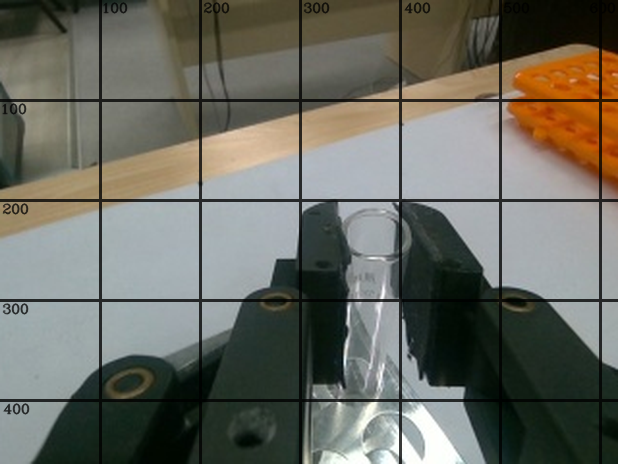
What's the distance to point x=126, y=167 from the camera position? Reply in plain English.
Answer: Approximately 0.40 m.
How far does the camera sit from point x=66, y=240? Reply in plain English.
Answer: About 0.30 m from the camera.
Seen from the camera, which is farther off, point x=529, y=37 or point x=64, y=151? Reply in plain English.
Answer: I'd go with point x=64, y=151.
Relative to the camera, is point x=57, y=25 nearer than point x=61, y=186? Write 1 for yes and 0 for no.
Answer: 0
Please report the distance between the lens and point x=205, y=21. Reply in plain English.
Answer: 1.34 m from the camera.
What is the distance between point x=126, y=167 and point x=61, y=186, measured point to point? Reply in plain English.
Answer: That's roughly 0.06 m.
